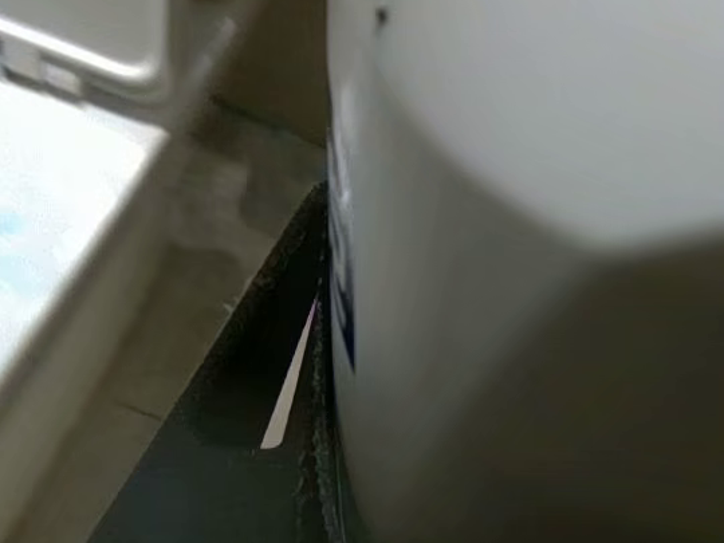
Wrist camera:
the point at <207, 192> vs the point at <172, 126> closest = The point at <172, 126>
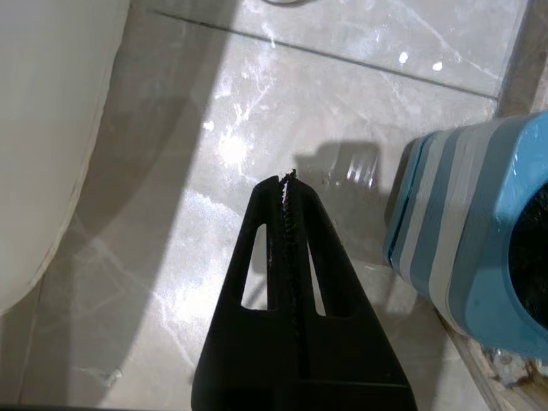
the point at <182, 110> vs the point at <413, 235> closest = The point at <413, 235>
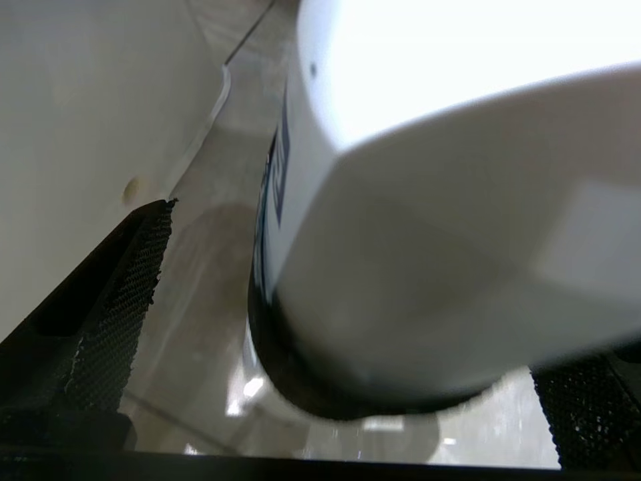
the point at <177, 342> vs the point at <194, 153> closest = The point at <177, 342>
